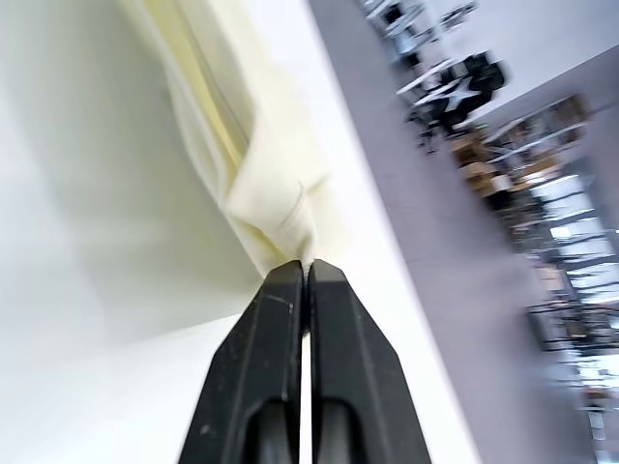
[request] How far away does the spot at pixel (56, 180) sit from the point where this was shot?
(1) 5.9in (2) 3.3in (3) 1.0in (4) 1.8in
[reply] (1) 5.9in
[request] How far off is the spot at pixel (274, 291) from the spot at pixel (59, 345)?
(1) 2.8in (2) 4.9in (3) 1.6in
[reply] (2) 4.9in
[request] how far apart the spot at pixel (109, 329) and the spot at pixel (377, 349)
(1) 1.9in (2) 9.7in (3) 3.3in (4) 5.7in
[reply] (4) 5.7in
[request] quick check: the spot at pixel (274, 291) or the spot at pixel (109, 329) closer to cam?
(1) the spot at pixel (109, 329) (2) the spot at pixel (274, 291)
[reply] (2) the spot at pixel (274, 291)
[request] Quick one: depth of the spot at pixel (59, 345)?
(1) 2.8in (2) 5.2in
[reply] (2) 5.2in
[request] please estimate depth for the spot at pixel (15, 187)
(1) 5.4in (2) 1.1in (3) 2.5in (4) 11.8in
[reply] (1) 5.4in
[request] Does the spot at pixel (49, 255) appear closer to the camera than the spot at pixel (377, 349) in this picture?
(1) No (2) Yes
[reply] (1) No
